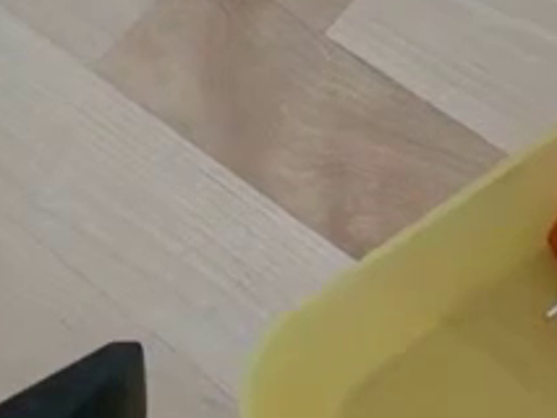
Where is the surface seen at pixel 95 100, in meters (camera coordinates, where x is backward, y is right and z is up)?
(-0.243, -0.051, 0.030)

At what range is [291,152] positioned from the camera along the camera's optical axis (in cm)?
23.0

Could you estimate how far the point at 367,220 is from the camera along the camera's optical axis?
220 millimetres

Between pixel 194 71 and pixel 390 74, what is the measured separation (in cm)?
5.5

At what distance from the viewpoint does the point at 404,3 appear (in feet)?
0.79

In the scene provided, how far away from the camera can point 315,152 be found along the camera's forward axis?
9.01 inches

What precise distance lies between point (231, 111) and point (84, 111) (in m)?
0.04

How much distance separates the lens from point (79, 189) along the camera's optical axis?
0.23 metres

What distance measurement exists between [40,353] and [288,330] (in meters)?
0.10

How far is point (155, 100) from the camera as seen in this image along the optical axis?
240 millimetres

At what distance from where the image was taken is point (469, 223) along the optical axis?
0.17m

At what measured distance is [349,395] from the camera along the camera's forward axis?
8.10 inches

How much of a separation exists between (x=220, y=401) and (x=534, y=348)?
0.257 feet

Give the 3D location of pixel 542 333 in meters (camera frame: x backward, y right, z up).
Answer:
(-0.205, 0.065, -0.031)

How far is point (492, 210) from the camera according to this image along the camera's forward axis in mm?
168

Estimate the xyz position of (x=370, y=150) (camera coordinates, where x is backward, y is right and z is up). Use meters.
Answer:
(-0.227, 0.025, 0.016)
